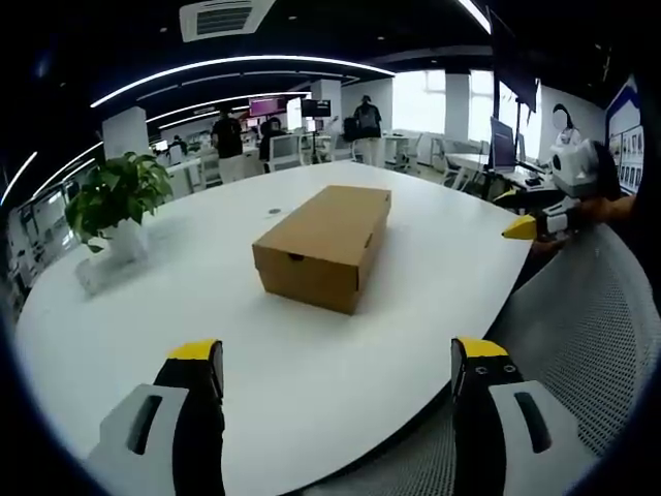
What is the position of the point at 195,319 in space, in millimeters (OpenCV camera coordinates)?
(-228, 118, 280)

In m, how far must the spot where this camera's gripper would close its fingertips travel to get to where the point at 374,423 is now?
0.142

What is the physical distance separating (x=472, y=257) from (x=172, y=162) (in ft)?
19.121

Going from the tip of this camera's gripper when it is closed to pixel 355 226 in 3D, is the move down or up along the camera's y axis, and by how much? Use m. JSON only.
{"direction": "up", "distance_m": 0.079}

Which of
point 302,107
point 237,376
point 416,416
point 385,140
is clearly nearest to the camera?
point 416,416

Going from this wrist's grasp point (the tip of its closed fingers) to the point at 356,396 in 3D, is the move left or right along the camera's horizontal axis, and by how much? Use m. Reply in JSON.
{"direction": "right", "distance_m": 0.023}

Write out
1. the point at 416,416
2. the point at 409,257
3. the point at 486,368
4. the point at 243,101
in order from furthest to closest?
the point at 243,101
the point at 409,257
the point at 416,416
the point at 486,368

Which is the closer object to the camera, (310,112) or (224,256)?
(224,256)

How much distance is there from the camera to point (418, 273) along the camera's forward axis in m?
0.370

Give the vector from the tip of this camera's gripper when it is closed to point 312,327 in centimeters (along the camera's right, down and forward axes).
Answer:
(-3.3, 6.0, 15.8)

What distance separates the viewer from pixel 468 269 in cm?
37.2

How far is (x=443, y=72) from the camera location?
358.4cm

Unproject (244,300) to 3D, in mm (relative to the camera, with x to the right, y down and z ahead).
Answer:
(-153, 88, 324)

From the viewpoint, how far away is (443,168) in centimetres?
442.4

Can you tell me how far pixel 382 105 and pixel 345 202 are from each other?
6373 mm

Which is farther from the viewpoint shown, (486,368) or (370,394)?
(370,394)

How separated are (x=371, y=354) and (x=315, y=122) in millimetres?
4250

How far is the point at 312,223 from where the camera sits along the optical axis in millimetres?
344

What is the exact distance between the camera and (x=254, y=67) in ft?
12.099

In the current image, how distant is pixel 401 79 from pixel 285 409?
668.8 cm

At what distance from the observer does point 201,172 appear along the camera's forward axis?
2539 millimetres

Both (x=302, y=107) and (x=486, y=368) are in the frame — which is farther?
(x=302, y=107)

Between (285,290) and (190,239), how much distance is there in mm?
391

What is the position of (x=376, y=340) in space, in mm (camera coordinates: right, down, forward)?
(49, 122, 260)

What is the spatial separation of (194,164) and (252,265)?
314.5cm

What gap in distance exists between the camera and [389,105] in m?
5.104

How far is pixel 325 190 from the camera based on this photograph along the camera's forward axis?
483 mm
